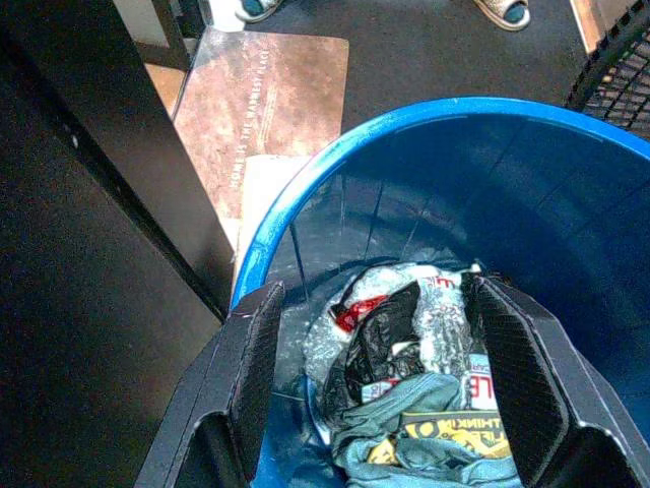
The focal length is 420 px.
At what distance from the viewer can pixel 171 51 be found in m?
0.968

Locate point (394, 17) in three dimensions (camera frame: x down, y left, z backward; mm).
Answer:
(-593, -176, -1086)

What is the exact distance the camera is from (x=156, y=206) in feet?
1.189

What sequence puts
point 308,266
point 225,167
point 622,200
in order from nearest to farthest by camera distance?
point 622,200 < point 308,266 < point 225,167

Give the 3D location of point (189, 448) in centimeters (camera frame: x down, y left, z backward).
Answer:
(3.2, 2.2, -6.5)

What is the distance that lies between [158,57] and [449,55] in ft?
2.324

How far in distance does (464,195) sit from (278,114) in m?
0.685

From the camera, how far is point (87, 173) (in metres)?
0.260

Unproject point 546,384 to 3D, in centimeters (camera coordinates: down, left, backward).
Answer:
(2.6, -4.0, -7.5)

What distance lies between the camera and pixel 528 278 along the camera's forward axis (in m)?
0.398

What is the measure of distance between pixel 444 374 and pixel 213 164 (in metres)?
0.683

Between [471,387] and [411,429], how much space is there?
2.56 inches

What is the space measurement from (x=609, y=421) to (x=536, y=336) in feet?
0.064

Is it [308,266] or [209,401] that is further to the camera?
[308,266]

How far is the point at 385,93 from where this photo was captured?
970 mm

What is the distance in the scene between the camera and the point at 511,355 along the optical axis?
0.298ft

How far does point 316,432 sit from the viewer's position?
402mm

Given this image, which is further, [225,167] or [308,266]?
[225,167]

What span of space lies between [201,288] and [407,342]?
0.246 metres

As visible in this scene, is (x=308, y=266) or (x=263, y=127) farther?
(x=263, y=127)

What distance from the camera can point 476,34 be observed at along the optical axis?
1067mm

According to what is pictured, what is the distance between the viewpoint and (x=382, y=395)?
1.214 ft

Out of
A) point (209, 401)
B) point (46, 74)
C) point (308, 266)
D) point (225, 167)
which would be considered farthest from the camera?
point (225, 167)
